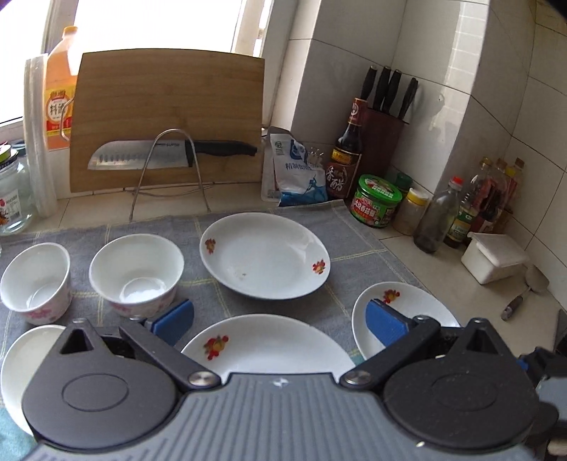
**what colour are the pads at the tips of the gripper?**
the pads are blue.

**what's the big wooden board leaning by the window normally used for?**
chopping food on

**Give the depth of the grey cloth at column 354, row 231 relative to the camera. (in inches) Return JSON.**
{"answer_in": 20.5}

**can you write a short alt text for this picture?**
a robot gripper reaches over white dishes on a kitchen counter, with bottles and jars along the back.

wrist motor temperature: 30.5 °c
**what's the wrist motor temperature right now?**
30.5 °c

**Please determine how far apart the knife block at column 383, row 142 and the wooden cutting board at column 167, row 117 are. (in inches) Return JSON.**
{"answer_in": 18.2}

